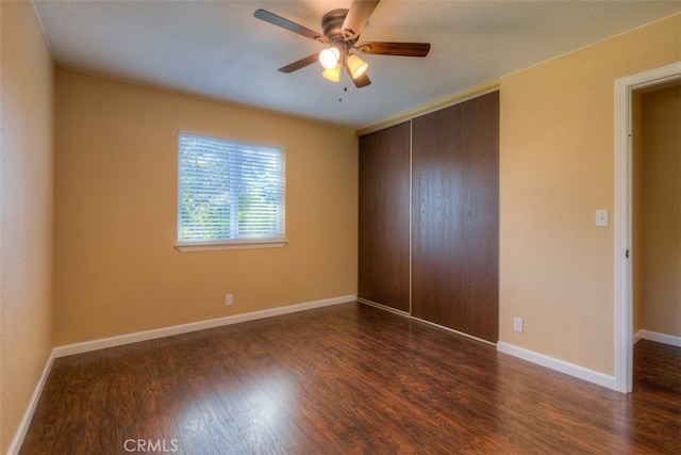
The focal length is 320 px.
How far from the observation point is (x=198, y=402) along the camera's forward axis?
207cm

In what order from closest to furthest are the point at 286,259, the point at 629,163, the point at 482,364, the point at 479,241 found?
the point at 629,163, the point at 482,364, the point at 479,241, the point at 286,259

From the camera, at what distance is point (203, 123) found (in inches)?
134

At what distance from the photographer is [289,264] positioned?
4.10m

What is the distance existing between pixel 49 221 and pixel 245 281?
1844 millimetres

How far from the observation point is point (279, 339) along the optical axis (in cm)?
316

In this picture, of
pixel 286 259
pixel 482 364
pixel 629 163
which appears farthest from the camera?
pixel 286 259

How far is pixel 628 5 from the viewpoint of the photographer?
1892 mm

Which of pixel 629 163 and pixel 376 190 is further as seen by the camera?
pixel 376 190

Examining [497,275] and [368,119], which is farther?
[368,119]

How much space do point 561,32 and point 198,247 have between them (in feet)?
12.0

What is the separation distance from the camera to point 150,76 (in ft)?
9.39

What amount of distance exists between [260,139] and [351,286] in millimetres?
2427

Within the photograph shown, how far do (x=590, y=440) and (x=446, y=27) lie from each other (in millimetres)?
2605

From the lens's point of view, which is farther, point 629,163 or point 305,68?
point 305,68

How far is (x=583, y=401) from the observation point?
6.85ft

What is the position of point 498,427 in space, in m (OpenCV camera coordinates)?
(0.91, 1.16, 1.82)

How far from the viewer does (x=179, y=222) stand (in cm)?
330

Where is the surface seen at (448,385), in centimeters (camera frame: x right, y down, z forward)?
(79, 115, 229)

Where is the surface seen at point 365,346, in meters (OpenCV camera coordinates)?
(0.24, 1.13, 2.99)

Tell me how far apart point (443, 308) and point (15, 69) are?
3.77m

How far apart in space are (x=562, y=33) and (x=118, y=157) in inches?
148

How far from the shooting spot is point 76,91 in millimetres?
2771
